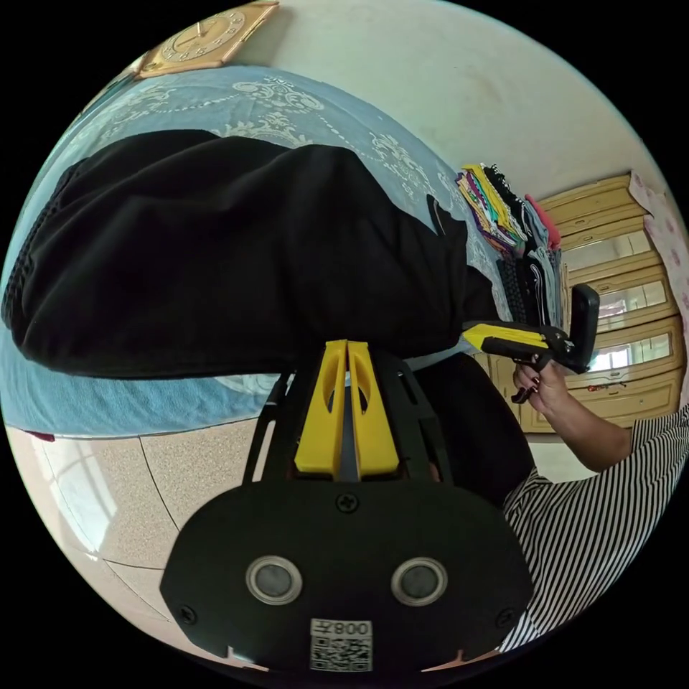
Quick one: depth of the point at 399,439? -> about 2.7 inches
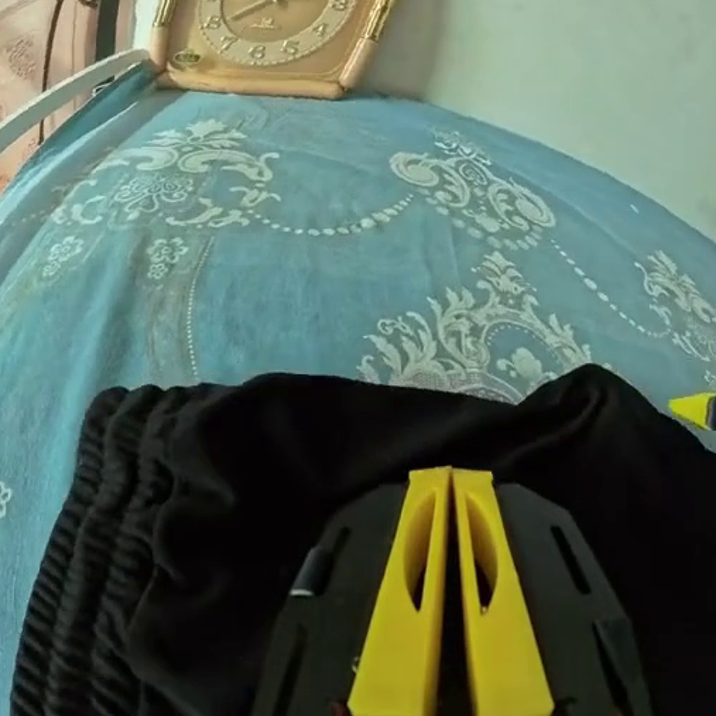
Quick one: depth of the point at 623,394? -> about 12.0 inches
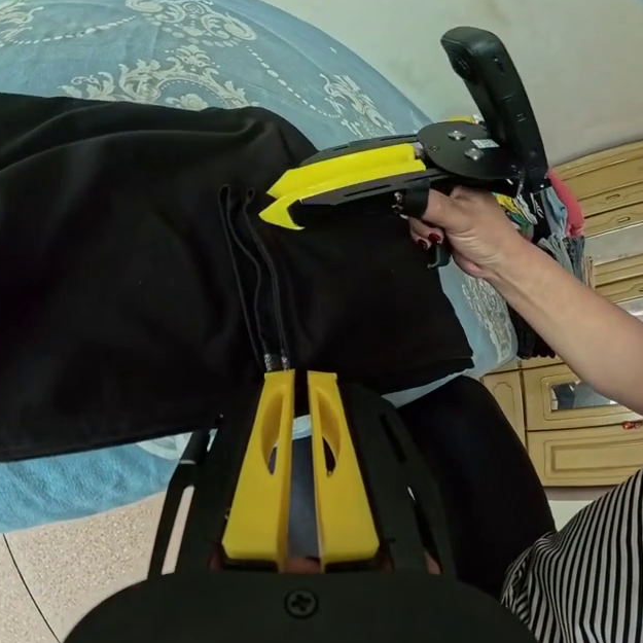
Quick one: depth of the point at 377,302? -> about 11.5 inches
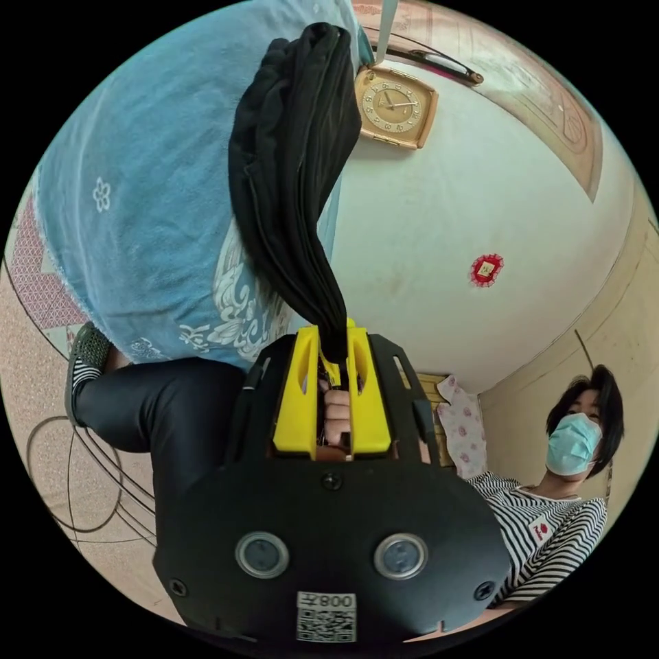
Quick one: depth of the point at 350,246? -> about 43.9 inches
